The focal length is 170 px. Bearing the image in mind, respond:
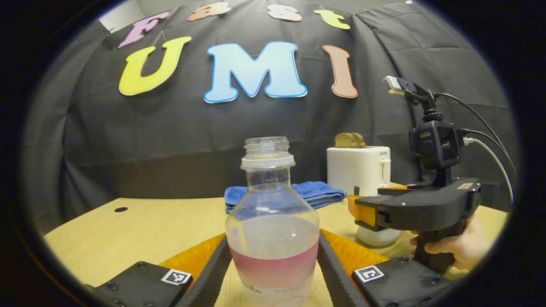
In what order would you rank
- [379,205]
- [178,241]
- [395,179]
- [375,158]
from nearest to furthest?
[379,205], [178,241], [375,158], [395,179]

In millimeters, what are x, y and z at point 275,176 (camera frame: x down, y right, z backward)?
(15, 1, -97)

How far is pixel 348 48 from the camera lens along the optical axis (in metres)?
0.611

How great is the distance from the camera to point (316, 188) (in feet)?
1.649

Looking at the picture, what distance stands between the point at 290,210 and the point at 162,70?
0.727 m

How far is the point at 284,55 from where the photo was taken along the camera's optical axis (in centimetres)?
55.6

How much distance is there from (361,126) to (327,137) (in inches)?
7.05

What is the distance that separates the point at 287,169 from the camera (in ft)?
0.331

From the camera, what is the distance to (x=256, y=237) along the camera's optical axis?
0.084 m

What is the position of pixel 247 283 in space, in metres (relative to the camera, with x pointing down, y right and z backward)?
(0.111, -0.018, -0.088)

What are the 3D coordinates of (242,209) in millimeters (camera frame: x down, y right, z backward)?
(39, -19, -96)

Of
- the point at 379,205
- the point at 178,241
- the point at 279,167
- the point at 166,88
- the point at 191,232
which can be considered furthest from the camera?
the point at 166,88

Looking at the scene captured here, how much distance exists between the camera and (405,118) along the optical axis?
634 mm

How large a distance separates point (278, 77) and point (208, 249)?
0.606 meters

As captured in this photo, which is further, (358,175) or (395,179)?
(395,179)

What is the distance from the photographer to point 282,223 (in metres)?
0.087

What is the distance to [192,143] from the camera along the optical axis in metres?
0.519

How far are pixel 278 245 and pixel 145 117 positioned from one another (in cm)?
66.8

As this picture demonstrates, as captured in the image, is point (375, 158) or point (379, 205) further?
point (375, 158)

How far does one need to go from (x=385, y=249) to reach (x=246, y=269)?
0.805 ft

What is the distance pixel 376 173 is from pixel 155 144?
725mm

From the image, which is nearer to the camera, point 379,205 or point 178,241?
point 379,205

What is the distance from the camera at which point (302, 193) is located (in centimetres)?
46.8
